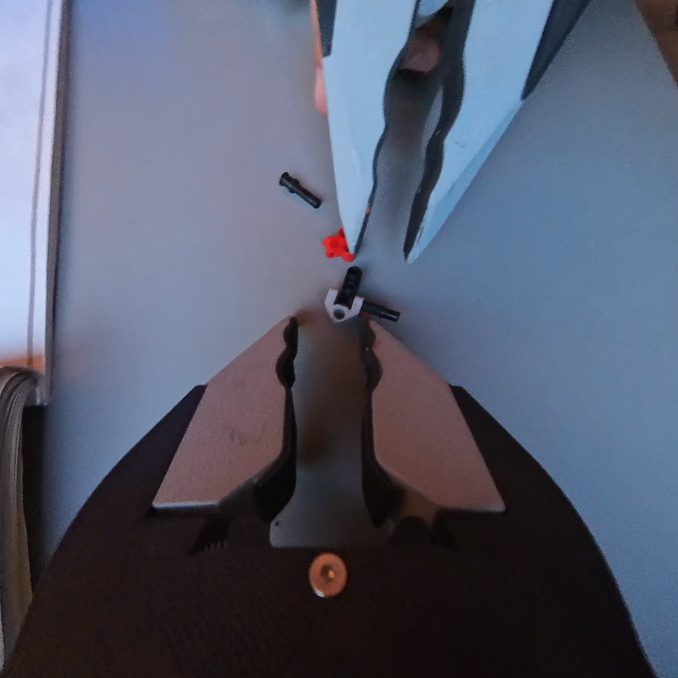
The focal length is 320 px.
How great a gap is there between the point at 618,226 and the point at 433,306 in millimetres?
116

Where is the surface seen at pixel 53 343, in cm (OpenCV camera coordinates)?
(-13.4, 0.3, 14.6)

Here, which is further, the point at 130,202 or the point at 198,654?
the point at 130,202

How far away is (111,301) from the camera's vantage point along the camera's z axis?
0.500 ft

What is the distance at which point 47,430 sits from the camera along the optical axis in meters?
0.135

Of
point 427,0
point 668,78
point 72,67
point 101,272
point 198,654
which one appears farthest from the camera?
point 668,78

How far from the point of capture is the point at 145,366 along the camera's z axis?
0.145 meters

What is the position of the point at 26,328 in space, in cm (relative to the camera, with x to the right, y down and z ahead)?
(-14.3, -0.4, 14.2)

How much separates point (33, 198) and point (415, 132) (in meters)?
0.205

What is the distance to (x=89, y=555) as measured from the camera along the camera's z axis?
2.08 inches

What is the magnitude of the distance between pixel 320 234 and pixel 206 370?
0.090 meters

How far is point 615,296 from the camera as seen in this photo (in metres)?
0.170

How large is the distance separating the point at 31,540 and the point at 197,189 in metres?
0.175

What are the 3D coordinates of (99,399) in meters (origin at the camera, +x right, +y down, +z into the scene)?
(-0.108, 0.028, 0.140)

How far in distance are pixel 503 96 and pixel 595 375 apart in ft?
0.423

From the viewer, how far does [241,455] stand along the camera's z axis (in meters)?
0.072

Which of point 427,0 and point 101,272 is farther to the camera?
point 101,272

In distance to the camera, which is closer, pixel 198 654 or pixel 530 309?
pixel 198 654

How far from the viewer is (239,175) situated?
6.94 inches

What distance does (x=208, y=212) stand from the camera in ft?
0.554

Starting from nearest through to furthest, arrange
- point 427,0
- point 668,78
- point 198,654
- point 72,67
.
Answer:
point 198,654
point 427,0
point 72,67
point 668,78

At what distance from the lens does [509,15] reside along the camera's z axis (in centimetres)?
10.7

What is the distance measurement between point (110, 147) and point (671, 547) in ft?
1.093
